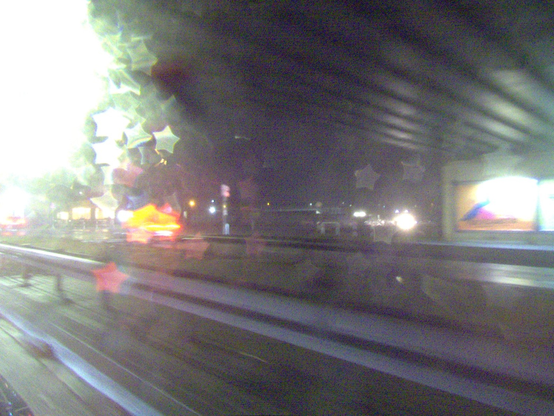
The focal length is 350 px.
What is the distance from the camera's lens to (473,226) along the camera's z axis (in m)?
20.0

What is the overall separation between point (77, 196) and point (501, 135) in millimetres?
54292

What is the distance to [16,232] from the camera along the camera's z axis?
3256 centimetres

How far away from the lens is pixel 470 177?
2017cm

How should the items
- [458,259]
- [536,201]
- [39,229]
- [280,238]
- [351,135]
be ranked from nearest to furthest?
[458,259]
[280,238]
[351,135]
[536,201]
[39,229]

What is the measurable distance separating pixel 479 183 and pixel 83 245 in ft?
71.6

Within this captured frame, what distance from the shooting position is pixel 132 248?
15.3 meters

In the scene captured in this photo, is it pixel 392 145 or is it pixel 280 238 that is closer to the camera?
pixel 280 238

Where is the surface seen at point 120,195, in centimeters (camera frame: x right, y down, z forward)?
(-2245, -180, 4894)

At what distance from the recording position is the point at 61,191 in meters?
52.5

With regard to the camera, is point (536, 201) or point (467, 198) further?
point (467, 198)

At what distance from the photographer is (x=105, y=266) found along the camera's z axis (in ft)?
31.7

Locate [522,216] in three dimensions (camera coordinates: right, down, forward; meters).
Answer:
(12.85, 0.45, 18.47)

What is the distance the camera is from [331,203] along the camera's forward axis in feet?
98.2

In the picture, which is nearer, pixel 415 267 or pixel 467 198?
pixel 415 267

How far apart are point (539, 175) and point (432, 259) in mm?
14946

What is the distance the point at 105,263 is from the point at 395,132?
11934 millimetres

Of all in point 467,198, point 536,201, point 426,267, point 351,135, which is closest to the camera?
point 426,267

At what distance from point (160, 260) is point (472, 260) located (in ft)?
27.7

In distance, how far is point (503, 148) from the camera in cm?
1946

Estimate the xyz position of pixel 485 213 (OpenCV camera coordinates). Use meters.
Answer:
(11.59, 0.27, 19.59)

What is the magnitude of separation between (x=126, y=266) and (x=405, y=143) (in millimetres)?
13419

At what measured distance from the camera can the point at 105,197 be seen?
49851 millimetres
